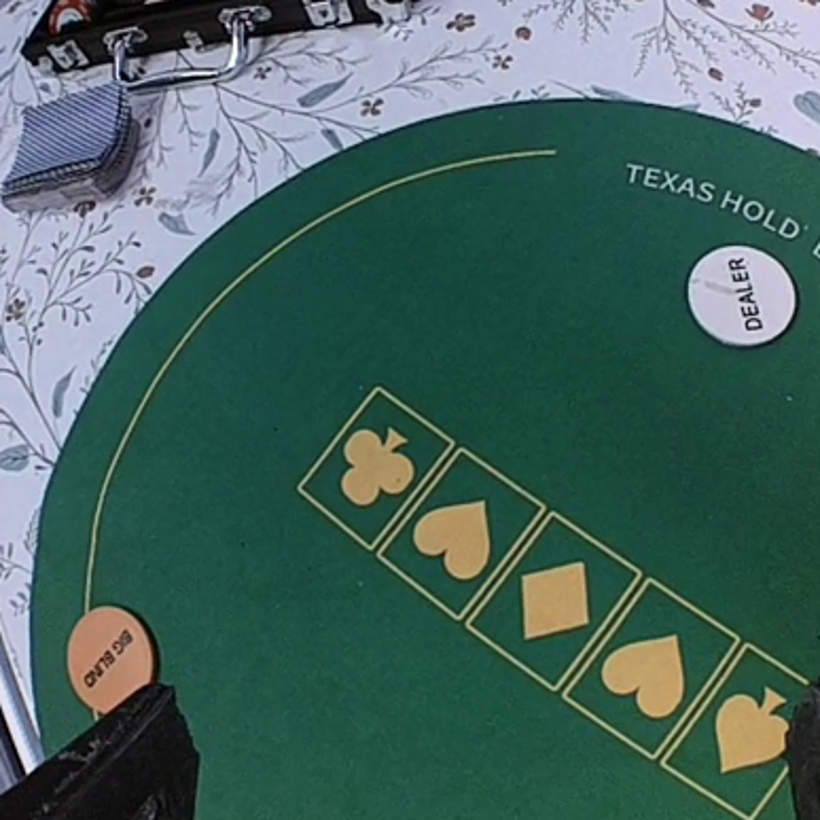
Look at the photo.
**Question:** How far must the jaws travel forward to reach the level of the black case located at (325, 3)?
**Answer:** 0.37m

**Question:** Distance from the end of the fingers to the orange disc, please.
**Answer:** 0.25m

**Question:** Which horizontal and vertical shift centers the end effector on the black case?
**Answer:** 0.09m to the left, then 0.11m up

